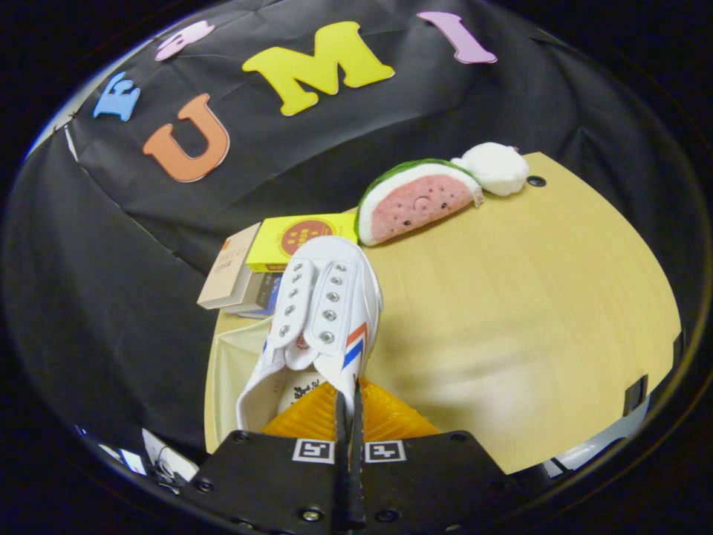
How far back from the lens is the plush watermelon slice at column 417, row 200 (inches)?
18.2 inches.
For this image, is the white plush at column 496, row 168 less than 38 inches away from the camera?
Yes.
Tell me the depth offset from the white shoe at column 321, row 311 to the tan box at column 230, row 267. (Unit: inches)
16.9 inches.
